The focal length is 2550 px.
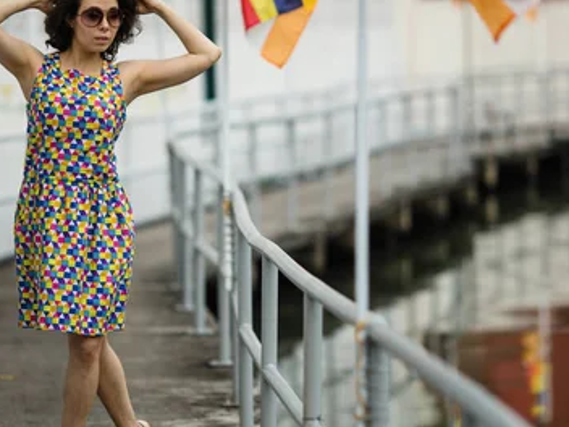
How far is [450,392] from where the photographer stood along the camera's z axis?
5.45 metres

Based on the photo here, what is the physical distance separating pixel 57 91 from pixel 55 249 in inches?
20.8

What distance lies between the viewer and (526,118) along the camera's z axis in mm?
47575

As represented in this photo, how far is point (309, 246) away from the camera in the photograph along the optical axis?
25.5 m

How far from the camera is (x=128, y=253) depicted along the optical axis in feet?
28.7

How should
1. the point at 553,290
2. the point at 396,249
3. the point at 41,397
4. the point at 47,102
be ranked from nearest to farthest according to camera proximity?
the point at 47,102
the point at 41,397
the point at 553,290
the point at 396,249

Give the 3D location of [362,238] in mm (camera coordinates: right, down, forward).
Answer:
(283, 91, 9219)

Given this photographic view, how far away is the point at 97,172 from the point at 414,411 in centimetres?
839

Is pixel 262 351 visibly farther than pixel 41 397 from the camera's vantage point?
No

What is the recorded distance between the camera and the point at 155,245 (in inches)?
870

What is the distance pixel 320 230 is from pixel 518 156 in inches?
618

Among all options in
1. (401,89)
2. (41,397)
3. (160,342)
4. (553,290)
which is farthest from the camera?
(401,89)

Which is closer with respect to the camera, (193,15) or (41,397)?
(41,397)

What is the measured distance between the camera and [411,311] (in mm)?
23697

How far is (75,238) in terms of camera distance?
8.50 metres

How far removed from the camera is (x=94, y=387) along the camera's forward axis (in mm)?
8794

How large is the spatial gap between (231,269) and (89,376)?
4.33m

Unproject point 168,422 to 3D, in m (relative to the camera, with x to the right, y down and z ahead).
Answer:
(-0.53, 0.95, 11.62)

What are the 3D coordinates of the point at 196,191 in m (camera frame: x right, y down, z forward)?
(-0.54, -0.13, 15.56)

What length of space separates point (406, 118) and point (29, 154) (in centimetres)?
2607

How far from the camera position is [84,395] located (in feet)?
28.8

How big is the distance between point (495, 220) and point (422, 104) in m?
10.1

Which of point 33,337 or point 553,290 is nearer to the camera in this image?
point 33,337
